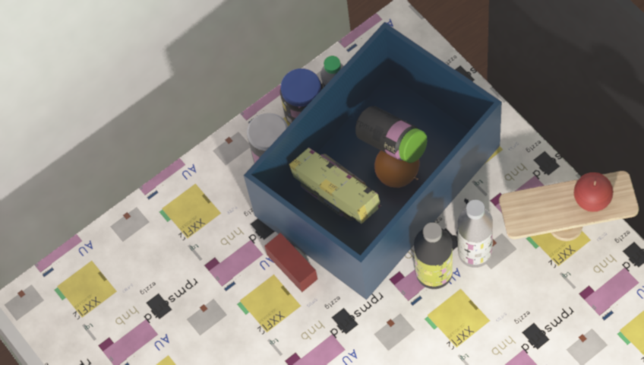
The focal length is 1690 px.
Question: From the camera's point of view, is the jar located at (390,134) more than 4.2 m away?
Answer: nope

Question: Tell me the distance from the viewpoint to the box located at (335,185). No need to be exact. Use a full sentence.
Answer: Measured from the camera, the box located at (335,185) is 2.9 m away.

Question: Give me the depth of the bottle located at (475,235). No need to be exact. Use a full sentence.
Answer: Seen from the camera, the bottle located at (475,235) lies at a depth of 2.8 m.

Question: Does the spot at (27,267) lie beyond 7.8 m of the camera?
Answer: nope

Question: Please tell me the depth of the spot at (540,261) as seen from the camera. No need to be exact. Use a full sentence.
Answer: From where the picture was taken, the spot at (540,261) is about 3.0 m away.

